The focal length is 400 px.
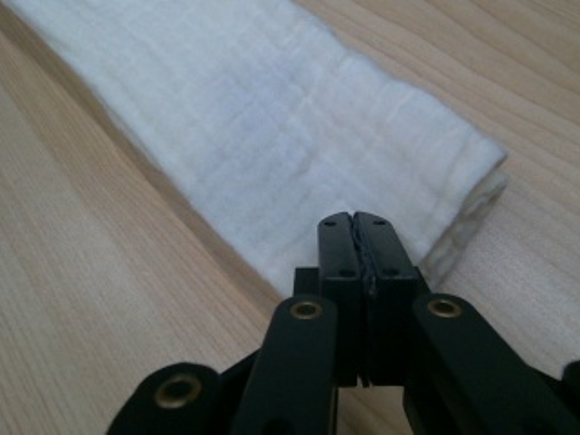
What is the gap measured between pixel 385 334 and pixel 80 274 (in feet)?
0.35

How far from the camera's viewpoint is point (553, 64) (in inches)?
5.33

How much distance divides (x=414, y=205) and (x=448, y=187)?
0.40 inches

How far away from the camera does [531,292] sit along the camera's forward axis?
4.20 inches

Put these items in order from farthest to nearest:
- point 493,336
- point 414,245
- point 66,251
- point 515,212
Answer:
point 66,251, point 515,212, point 414,245, point 493,336

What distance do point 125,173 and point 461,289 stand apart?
0.12 metres

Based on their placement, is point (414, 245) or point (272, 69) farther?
point (272, 69)

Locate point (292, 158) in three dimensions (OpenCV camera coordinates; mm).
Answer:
(1, -17, 117)

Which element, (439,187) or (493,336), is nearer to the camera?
(493,336)

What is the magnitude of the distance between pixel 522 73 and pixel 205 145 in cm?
11.5

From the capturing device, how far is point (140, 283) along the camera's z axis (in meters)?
0.13

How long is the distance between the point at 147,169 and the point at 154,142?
0.033ft

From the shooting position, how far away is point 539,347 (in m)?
0.10

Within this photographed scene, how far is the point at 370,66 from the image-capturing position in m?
0.13

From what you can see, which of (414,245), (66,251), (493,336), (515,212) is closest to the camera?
(493,336)

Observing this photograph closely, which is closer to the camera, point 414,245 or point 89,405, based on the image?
point 414,245

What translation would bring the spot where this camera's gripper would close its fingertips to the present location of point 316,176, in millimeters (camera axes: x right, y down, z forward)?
(-9, -18, 1)

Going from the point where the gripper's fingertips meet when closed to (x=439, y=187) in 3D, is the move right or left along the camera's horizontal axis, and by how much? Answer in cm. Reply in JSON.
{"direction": "right", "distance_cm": 2.1}

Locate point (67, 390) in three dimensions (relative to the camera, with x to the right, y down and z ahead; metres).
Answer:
(-0.065, 0.051, 0.120)

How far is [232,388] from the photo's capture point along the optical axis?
0.06 metres

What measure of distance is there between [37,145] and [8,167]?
0.043 feet

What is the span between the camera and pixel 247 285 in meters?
0.12

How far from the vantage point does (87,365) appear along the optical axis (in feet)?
0.40

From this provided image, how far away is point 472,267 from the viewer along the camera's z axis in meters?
0.11

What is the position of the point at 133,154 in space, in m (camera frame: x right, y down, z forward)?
(-0.058, -0.023, 0.151)

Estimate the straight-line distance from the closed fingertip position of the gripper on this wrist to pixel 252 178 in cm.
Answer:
3.3

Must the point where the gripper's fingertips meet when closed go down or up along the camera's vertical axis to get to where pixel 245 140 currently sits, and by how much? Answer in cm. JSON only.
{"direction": "up", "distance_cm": 3.1}
